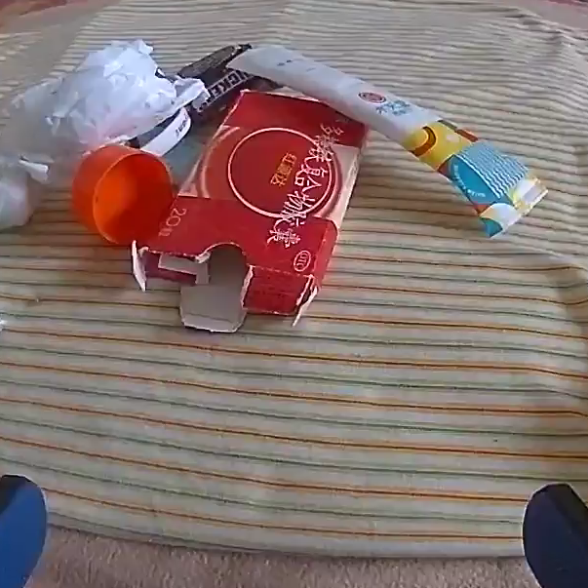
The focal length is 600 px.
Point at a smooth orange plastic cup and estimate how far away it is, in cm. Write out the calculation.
Location: (126, 192)
Opposite edges: (104, 239), (138, 150)
Size in pixels = sqrt((138 - 104)**2 + (239 - 150)**2) = 95 px
Physical size ~ 4.5 cm
Distance = focal length * physical size / size in pixels = 600 * 4.5 / 95 = 28.4 cm
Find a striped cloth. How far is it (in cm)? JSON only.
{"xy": [456, 372], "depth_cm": 22.8}
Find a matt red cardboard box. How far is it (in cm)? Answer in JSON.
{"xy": [251, 232], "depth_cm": 25.6}
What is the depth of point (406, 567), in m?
0.182
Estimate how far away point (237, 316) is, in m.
0.252
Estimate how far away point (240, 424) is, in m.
0.222
